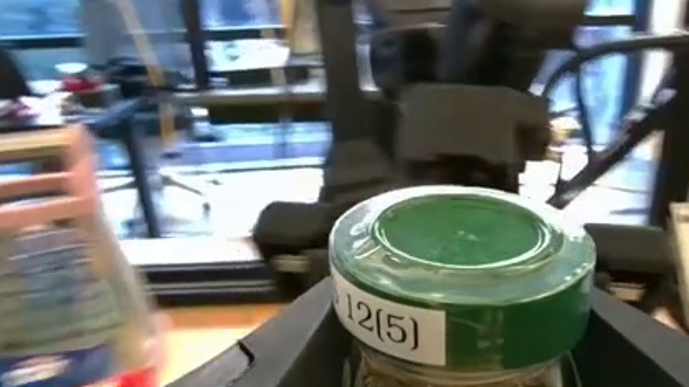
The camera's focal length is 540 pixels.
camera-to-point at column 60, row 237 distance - 496 mm
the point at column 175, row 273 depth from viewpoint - 707 mm
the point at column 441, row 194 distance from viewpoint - 100 mm
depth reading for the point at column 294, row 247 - 256 mm
